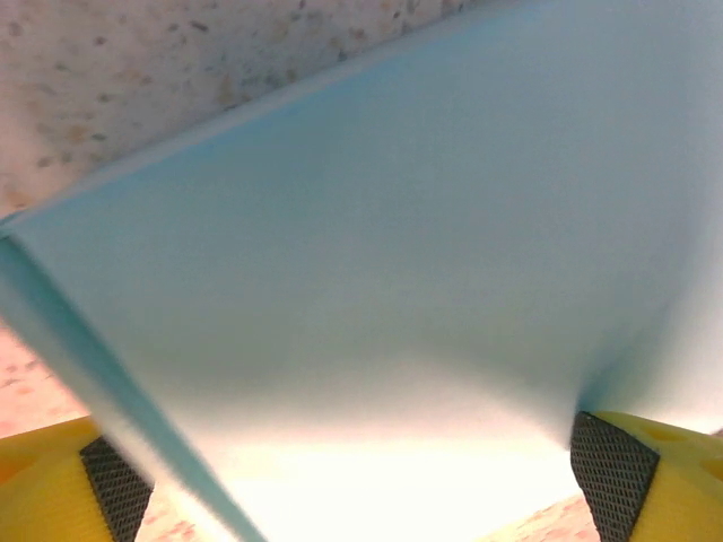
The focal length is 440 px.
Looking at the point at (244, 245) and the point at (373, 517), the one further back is the point at (373, 517).
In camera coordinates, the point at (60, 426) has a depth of 7.9cm.
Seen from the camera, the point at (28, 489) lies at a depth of 6.0cm.
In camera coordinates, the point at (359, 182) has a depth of 6.2cm.
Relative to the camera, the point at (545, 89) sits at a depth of 6.1cm.
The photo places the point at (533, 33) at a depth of 5.8cm.
